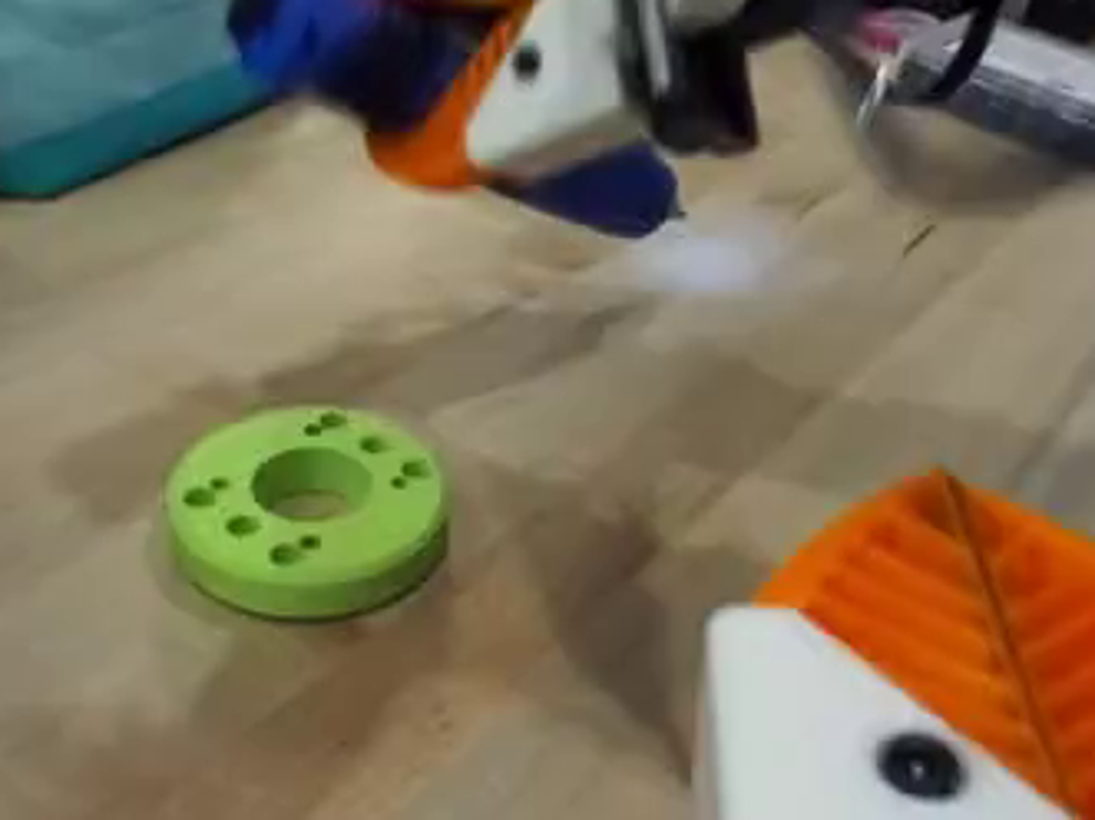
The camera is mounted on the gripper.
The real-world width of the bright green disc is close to nine centimetres.
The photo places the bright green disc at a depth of forty-two centimetres.
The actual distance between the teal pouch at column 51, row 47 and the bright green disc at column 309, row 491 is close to twenty-seven centimetres.
